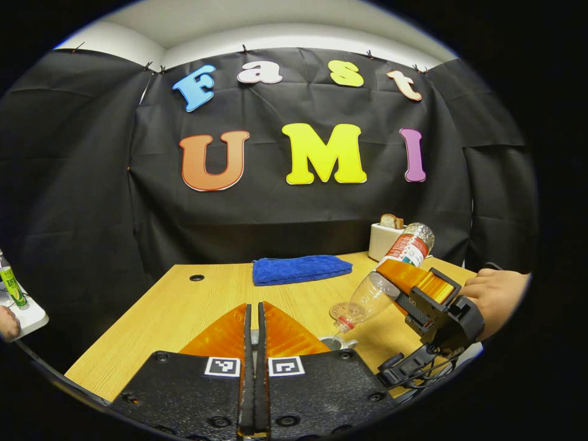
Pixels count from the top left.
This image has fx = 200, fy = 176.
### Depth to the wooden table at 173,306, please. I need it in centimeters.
around 37.8 centimeters

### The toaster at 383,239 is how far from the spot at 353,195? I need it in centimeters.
around 23.0 centimeters

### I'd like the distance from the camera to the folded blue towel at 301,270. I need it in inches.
around 24.0 inches

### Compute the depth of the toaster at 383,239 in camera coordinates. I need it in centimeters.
around 69.3 centimeters

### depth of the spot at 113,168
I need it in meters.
around 0.512 meters

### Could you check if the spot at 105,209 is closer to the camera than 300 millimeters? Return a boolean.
false

